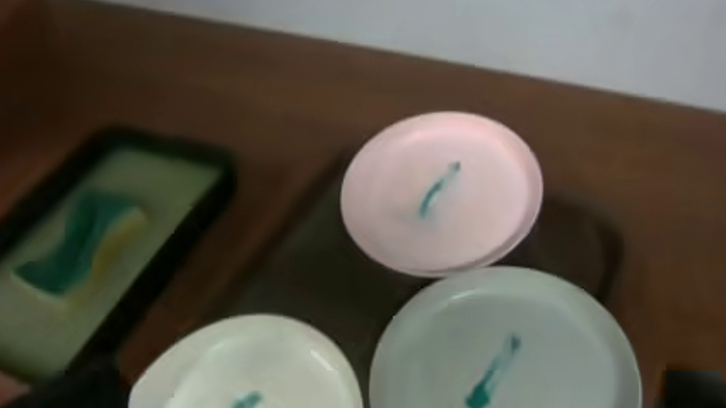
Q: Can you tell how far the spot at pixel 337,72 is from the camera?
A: roughly 71.8 centimetres
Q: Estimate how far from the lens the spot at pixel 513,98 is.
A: roughly 63.8 centimetres
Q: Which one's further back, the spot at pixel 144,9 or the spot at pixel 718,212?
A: the spot at pixel 144,9
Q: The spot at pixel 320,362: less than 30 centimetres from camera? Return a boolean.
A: false
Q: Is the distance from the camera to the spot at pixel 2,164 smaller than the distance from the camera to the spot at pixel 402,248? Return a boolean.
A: false
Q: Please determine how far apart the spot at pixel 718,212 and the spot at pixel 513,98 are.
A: roughly 24.7 centimetres
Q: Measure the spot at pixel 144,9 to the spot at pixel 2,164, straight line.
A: roughly 36.3 centimetres
